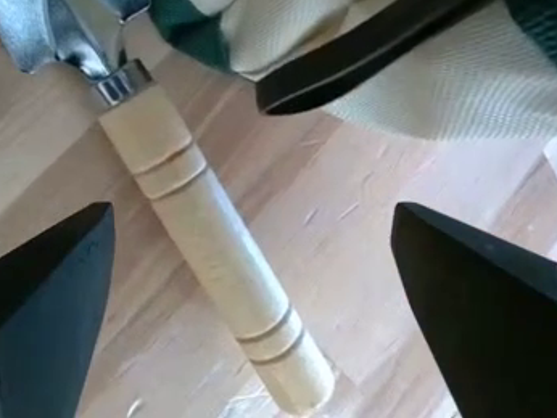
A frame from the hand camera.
[request] Which direction in the image should the wooden handle at (145, 129) move to be in line with the gripper? Say right or left.
[reply] right
[request] Which vertical direction, in this photo, should the gripper move to put distance between itself and the wooden handle at (145, 129)?
[reply] down
[request] Would moving the gripper ahead by 40 millimeters leave its fingertips short of the wooden handle at (145, 129)? (yes/no)
[reply] no
